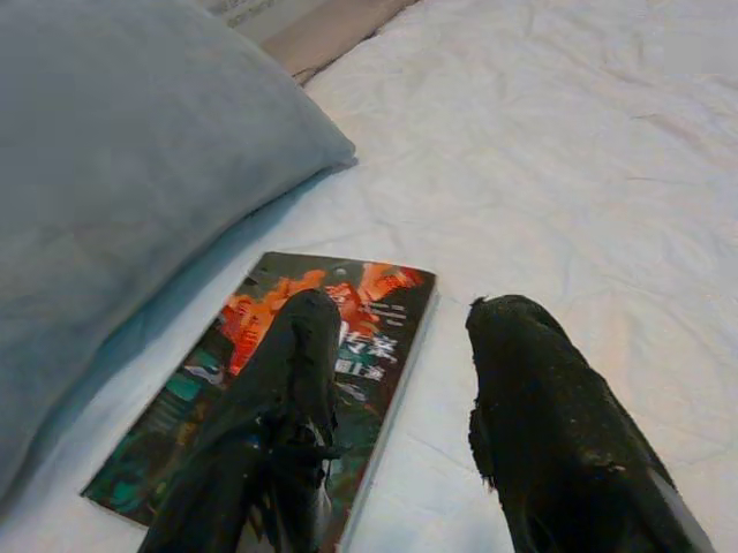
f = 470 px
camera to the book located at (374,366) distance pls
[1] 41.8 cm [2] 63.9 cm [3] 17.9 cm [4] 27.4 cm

4

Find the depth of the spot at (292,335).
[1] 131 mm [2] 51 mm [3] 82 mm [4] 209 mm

3

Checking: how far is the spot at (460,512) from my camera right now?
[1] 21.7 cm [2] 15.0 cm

1

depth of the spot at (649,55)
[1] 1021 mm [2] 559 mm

2

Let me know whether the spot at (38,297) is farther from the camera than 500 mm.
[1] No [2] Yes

1

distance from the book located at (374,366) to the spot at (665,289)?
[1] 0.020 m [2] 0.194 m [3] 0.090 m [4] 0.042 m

2

